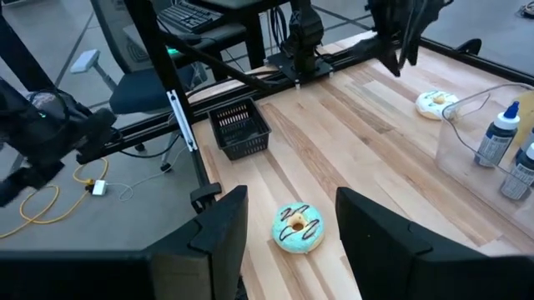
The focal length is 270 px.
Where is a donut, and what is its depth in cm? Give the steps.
Pixel: (299, 224)
Endpoints: (272, 227), (323, 227)
Size in pixels = 323 - 272 = 51 px
Physical size: about 7.7 cm
Depth = focal length * physical size / size in pixels = 270 * 7.7 / 51 = 40.8 cm
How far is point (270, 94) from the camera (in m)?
0.764
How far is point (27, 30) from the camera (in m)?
4.598
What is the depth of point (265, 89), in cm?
74.1
